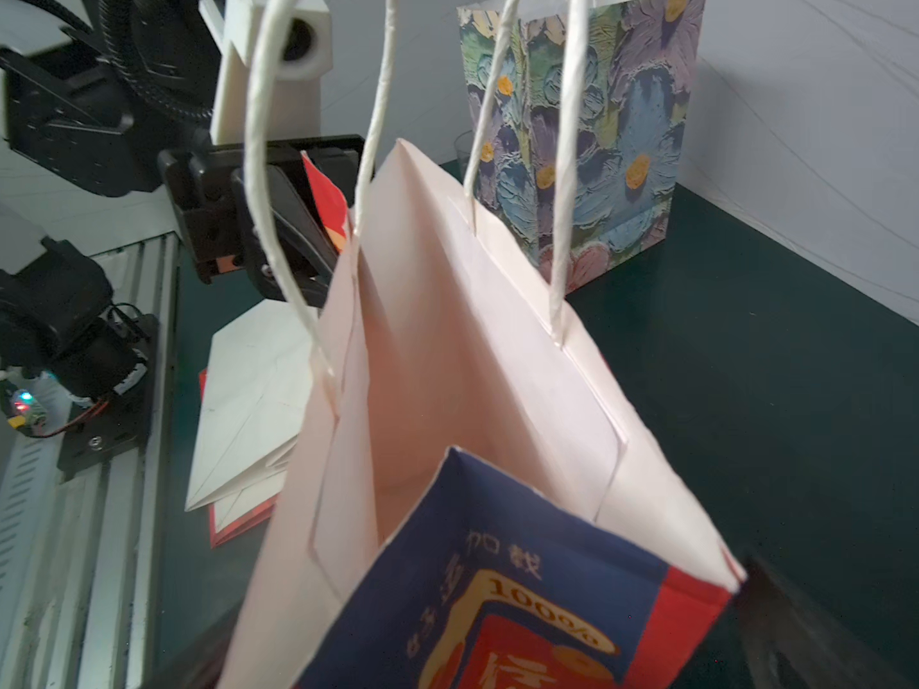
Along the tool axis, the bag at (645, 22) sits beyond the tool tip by 0.401 meters.
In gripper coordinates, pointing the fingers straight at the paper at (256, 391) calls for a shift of 0.254 meters to the left and 0.140 meters down.
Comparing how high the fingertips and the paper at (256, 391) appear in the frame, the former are lower.
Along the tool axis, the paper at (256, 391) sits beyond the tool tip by 0.285 meters.
